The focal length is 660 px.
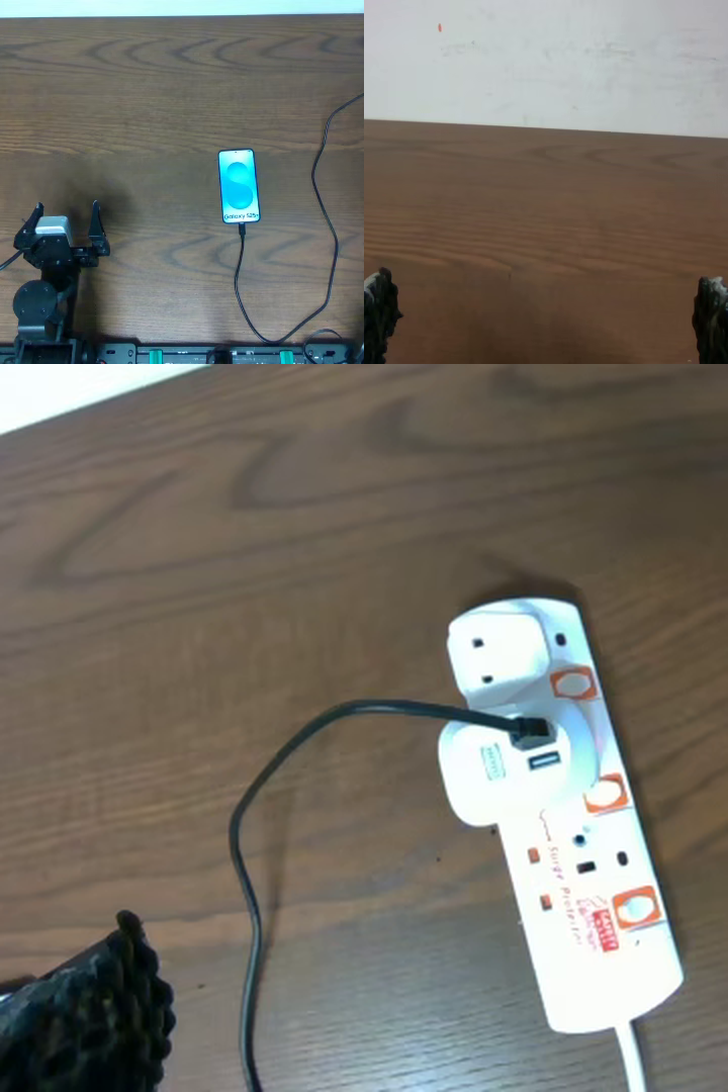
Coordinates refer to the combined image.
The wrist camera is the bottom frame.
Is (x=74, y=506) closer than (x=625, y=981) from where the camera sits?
No

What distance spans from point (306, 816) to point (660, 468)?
0.888 feet

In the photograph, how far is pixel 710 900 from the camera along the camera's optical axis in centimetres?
29.9

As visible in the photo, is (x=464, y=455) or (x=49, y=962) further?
(x=49, y=962)

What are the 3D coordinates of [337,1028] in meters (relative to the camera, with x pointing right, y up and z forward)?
(-0.013, -0.157, 0.347)

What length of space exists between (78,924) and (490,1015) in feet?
0.784

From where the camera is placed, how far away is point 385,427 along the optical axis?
0.387 meters

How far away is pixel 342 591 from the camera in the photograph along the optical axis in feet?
1.247

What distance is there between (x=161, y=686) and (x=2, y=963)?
0.601ft

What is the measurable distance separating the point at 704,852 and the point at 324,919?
199 millimetres

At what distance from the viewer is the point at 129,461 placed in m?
0.435

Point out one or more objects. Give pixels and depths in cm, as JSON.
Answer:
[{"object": "strip", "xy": [575, 868], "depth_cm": 29.6}]

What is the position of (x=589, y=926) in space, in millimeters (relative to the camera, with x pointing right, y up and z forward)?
(104, -92, 291)

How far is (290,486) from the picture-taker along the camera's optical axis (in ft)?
1.310

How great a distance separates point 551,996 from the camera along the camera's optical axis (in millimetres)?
293

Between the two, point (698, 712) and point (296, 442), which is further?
point (296, 442)

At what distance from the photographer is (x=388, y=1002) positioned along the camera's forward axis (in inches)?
13.40

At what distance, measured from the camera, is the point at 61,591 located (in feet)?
1.433
